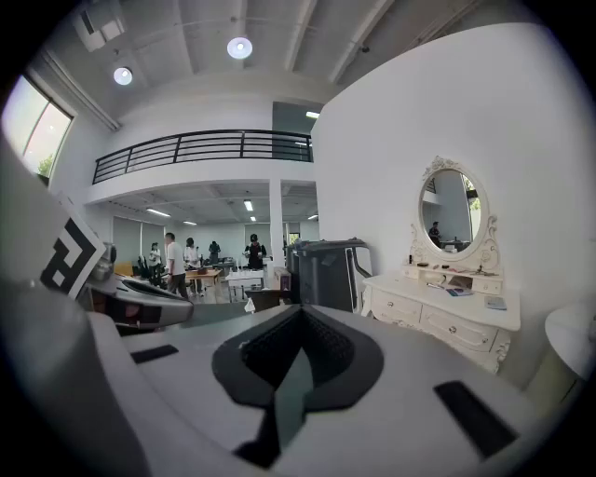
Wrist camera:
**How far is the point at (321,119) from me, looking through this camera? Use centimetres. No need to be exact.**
229 centimetres

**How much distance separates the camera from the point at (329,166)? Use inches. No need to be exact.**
87 inches

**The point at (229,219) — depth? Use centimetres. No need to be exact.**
518 centimetres

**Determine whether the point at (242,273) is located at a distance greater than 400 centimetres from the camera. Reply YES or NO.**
NO

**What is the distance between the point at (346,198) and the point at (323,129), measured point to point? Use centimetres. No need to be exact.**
158 centimetres

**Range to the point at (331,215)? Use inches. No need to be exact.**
90 inches

